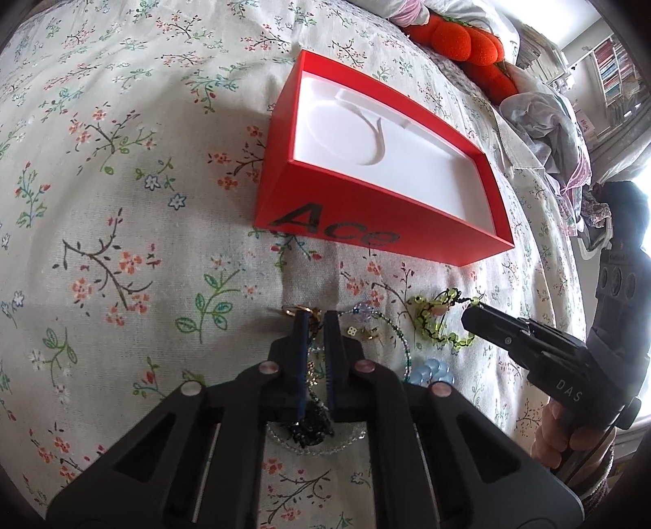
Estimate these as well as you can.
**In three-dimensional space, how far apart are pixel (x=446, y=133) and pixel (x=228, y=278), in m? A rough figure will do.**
about 0.18 m

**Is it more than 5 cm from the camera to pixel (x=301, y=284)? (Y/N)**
Y

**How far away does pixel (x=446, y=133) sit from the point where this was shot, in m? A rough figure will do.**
about 0.16 m

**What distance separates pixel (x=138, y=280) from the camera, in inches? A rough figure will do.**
about 4 in

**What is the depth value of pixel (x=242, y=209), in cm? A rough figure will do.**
about 13 cm

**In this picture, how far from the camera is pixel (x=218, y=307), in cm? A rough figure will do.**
about 11 cm

